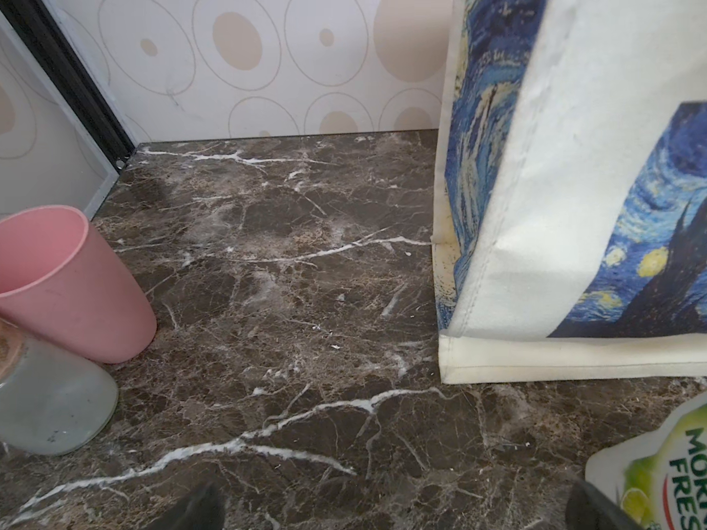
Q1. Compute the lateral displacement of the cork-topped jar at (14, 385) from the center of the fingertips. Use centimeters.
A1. Left 22.7 centimeters.

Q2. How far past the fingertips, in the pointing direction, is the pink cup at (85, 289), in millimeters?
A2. 149 millimeters.

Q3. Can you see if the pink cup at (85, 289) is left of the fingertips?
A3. Yes.

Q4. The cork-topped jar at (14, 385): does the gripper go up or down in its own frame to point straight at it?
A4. Down.

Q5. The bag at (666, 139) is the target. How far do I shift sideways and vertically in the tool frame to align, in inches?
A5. Right 4.0 inches, up 3.2 inches.

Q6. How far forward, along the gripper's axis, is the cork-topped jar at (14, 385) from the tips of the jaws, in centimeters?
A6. 10.1 centimeters.

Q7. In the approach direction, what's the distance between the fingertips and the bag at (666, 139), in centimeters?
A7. 7.7 centimeters.

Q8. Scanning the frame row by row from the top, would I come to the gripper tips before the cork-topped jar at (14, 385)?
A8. No.

